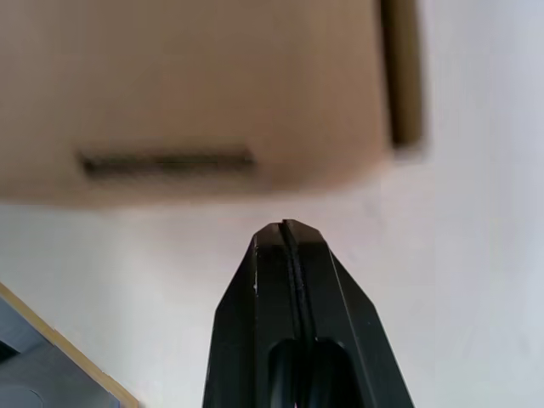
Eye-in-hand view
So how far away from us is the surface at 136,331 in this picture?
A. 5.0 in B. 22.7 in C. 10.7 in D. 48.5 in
A

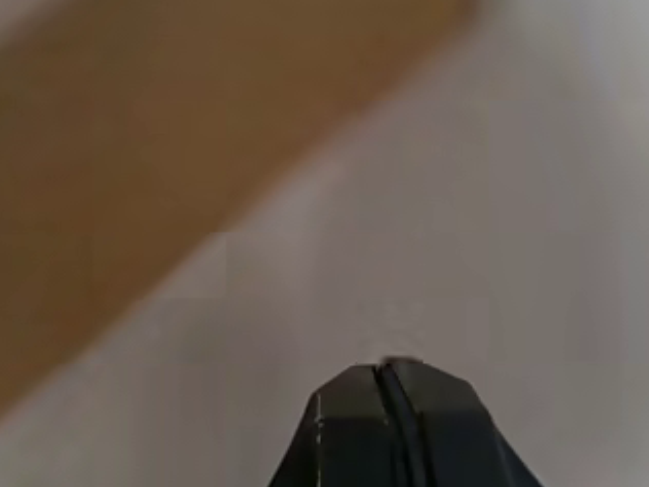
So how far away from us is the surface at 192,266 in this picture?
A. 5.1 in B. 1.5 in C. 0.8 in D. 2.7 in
A

